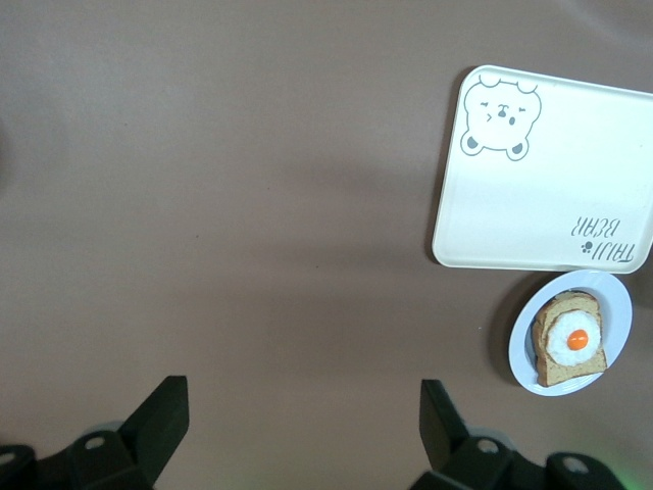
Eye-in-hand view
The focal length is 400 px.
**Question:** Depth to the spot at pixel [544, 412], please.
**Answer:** The spot at pixel [544, 412] sits about 69.3cm away.

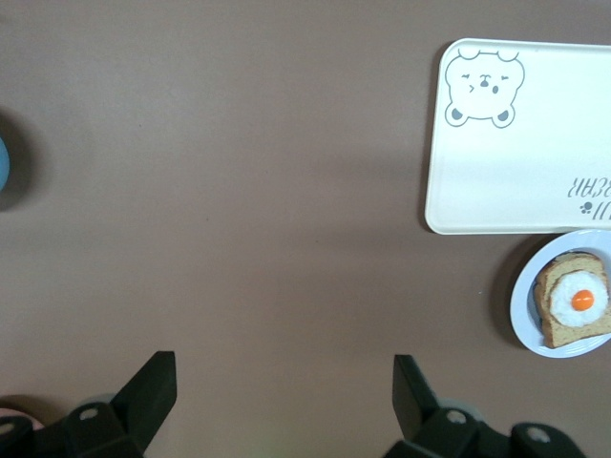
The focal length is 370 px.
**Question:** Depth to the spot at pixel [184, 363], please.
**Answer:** The spot at pixel [184, 363] sits about 56.5cm away.

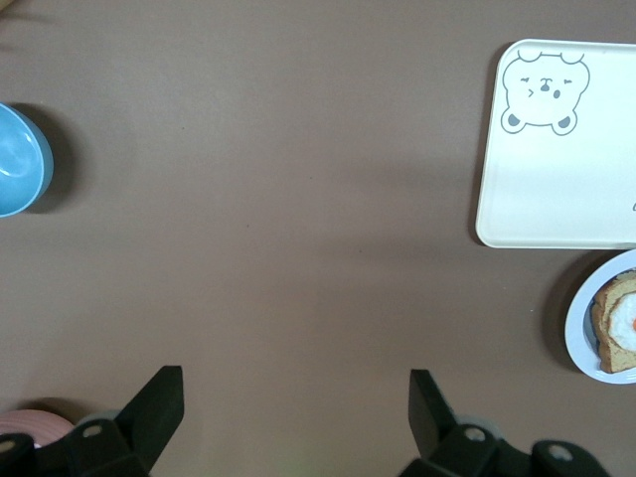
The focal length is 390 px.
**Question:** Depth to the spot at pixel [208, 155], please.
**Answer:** The spot at pixel [208, 155] sits about 49.1cm away.

